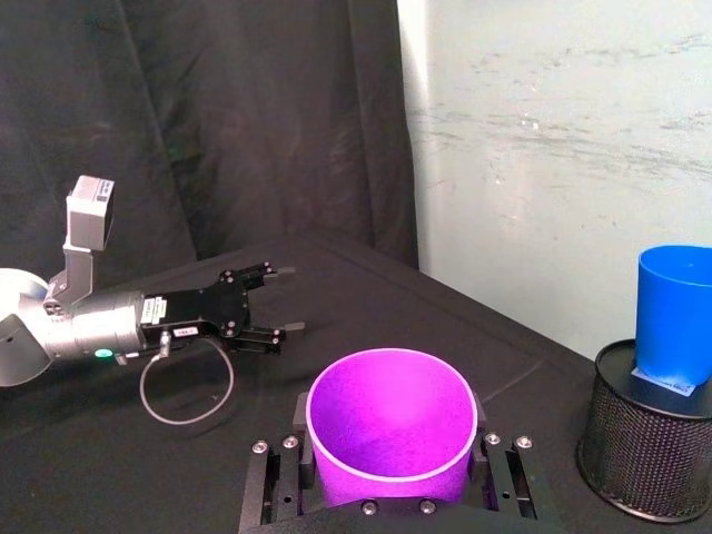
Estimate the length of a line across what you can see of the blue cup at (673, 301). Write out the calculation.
Actual size ≈ 9.9 cm
Edge pixels: (673, 245), (673, 389)
Size in pixels = 389 - 245 = 144 px
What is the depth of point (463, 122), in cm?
90.3
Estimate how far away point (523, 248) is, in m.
0.862
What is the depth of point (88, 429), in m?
0.454
